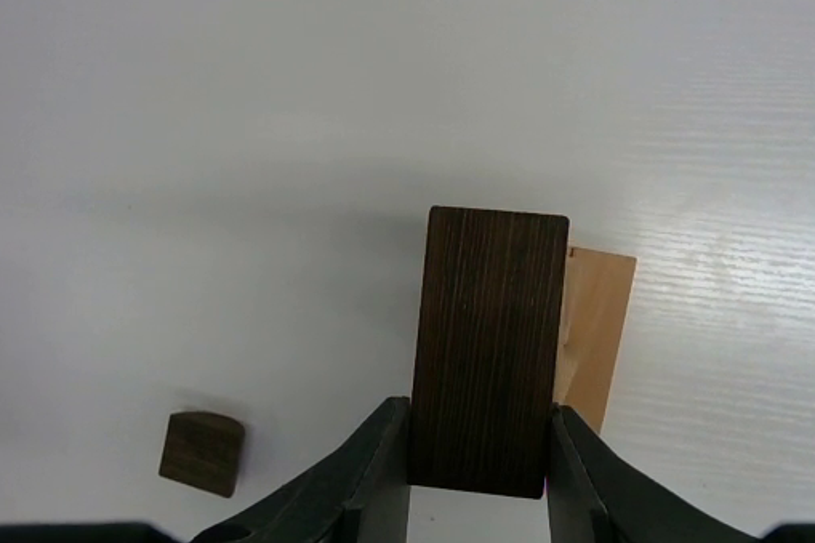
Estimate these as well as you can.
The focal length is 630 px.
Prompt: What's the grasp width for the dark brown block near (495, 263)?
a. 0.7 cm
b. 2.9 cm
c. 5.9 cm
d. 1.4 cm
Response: b. 2.9 cm

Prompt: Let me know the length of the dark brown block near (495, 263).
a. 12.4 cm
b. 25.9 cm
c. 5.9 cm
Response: c. 5.9 cm

